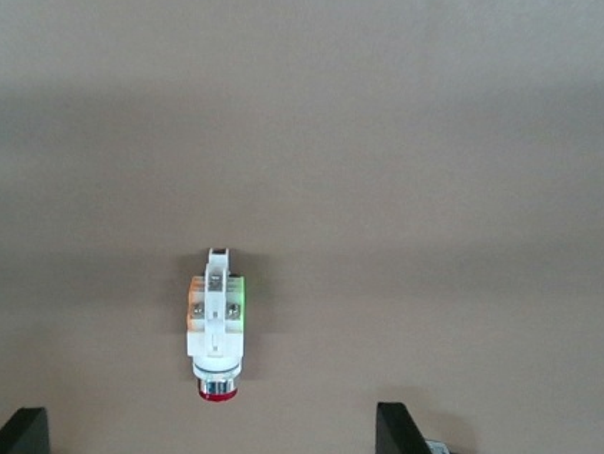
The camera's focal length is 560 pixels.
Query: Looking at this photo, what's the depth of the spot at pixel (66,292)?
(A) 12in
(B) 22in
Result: A
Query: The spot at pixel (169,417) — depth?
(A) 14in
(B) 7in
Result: A
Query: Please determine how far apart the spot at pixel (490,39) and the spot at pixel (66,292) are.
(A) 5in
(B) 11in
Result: B
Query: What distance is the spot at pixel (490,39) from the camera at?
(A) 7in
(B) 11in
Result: B
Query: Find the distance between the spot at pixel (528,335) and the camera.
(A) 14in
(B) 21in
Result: A
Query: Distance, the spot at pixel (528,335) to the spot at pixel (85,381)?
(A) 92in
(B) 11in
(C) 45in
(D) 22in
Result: B
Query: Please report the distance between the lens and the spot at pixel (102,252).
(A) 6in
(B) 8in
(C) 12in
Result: C
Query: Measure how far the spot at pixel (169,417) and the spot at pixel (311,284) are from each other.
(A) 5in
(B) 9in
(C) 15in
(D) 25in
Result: A
